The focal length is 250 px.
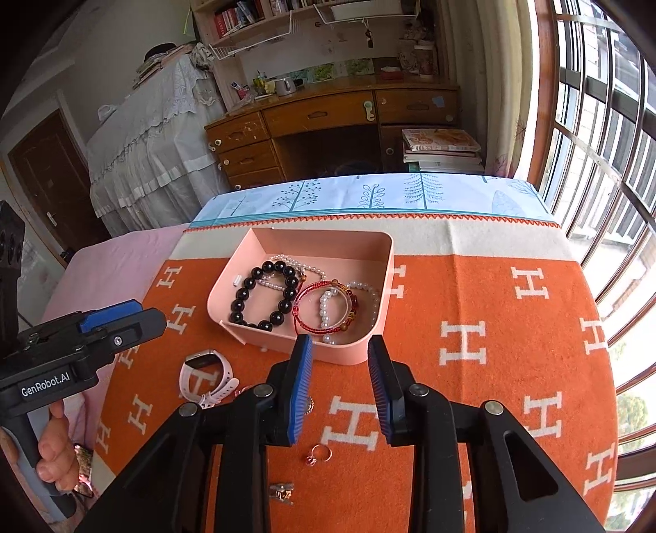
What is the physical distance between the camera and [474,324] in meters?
0.22

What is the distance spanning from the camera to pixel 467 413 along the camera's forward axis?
0.07 metres

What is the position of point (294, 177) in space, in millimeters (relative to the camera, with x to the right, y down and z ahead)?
(-237, -562, 1259)

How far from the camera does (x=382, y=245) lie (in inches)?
10.28

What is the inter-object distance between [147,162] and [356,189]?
1.44 metres

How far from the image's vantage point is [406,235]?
0.31m

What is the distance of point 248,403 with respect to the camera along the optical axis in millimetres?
69

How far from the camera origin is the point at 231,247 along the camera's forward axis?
0.36 m

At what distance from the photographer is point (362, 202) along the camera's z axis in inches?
14.46

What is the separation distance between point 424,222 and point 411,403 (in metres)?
0.28

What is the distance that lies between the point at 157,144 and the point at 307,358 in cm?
154.5

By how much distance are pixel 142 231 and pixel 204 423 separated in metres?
1.10

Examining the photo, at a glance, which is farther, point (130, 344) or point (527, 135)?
point (527, 135)

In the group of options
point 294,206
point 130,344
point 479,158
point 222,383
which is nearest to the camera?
point 130,344

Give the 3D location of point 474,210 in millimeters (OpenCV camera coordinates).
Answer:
(195, -102, 314)

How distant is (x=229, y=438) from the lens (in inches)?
2.10

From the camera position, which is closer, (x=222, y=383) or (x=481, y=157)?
(x=222, y=383)

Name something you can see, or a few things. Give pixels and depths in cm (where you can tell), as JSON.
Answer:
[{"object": "pink tray", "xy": [381, 287]}, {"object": "red cord bracelet", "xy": [324, 308]}, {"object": "black bead bracelet", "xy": [267, 295]}, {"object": "white watch", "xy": [207, 379], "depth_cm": 23.5}, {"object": "small pink ring", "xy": [318, 453]}]
